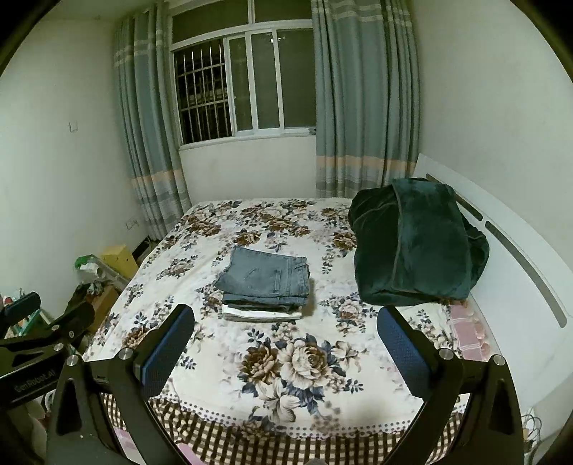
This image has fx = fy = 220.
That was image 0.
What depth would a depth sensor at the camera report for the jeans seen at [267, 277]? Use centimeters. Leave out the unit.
79.5
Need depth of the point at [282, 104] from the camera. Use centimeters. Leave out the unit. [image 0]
164.2
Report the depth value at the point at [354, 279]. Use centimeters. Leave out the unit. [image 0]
100.9
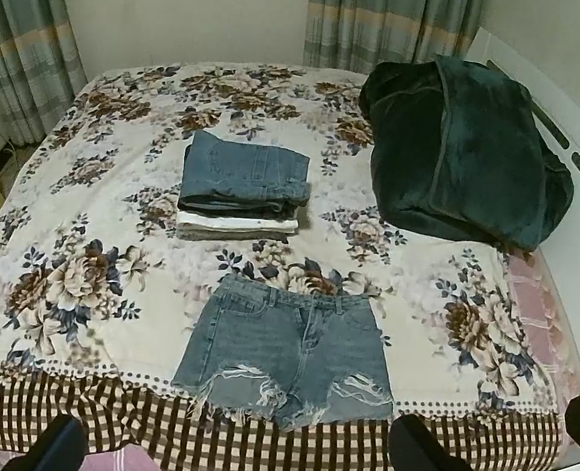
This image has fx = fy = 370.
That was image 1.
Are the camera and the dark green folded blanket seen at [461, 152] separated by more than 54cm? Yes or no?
yes
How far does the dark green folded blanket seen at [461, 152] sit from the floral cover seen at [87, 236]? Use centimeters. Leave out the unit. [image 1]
109.1
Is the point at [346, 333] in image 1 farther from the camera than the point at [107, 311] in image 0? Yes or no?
no
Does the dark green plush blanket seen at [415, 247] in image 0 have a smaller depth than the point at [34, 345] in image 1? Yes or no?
no
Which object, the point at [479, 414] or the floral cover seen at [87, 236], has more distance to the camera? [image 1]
floral cover seen at [87, 236]
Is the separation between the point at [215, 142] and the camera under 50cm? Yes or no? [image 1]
no
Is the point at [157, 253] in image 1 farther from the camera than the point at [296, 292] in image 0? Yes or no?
yes
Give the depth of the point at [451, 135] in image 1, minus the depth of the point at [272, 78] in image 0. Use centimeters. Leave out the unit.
-49.2
